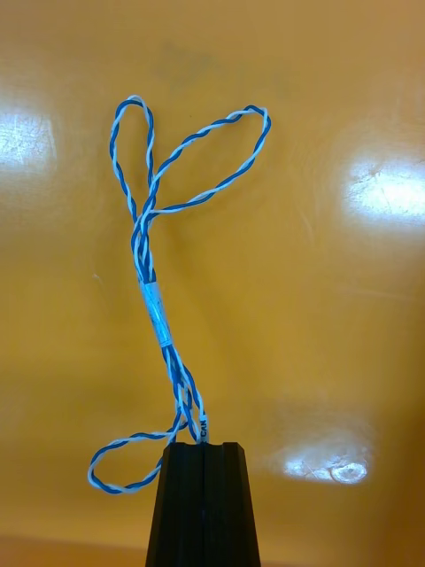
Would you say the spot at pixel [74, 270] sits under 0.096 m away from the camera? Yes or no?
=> No.
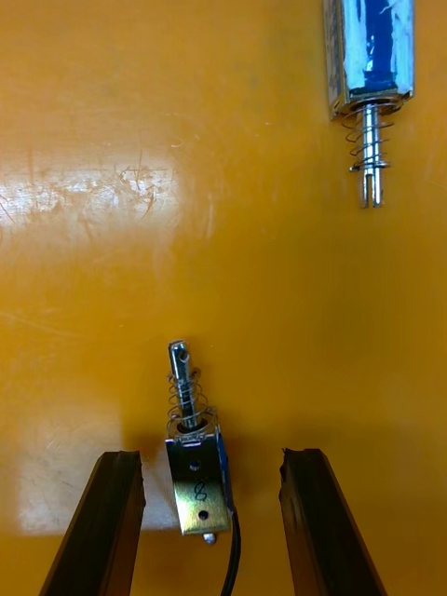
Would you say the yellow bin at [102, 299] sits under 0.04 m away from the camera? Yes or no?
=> No.
